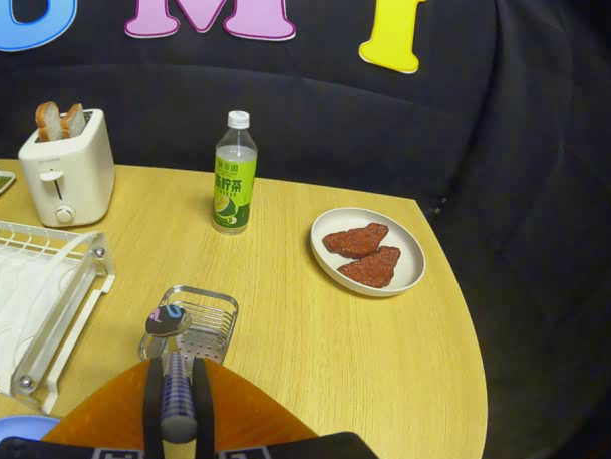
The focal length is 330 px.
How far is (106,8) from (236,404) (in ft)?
2.42

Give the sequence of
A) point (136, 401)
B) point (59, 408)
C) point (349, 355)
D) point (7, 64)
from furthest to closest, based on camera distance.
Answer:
point (7, 64), point (349, 355), point (59, 408), point (136, 401)

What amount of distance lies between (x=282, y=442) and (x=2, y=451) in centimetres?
7.5

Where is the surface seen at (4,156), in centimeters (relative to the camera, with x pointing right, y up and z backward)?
(-79.3, 24.7, -59.6)

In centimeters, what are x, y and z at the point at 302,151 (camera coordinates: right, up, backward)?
(0.1, 20.2, -73.8)

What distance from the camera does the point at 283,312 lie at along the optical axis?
402 mm

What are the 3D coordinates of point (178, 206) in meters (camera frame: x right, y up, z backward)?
(-0.219, 0.047, -0.538)

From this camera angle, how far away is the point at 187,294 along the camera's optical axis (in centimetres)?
38.6

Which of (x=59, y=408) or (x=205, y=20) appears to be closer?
(x=59, y=408)

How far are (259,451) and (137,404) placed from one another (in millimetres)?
47

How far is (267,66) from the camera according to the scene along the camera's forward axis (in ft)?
1.94

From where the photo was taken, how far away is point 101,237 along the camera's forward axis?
33.6cm

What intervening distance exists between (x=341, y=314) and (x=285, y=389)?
0.449 feet

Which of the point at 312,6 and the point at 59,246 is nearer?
the point at 59,246

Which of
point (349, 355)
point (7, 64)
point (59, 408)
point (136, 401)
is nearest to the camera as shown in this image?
point (136, 401)

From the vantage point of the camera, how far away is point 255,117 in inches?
26.11

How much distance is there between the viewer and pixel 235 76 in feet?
1.95

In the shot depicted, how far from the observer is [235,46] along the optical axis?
54.7cm

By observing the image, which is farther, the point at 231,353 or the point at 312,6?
the point at 312,6

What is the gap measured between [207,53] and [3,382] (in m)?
0.68

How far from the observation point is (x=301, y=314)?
40.4 centimetres

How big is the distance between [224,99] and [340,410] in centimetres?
65.0

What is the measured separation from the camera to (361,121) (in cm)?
70.7
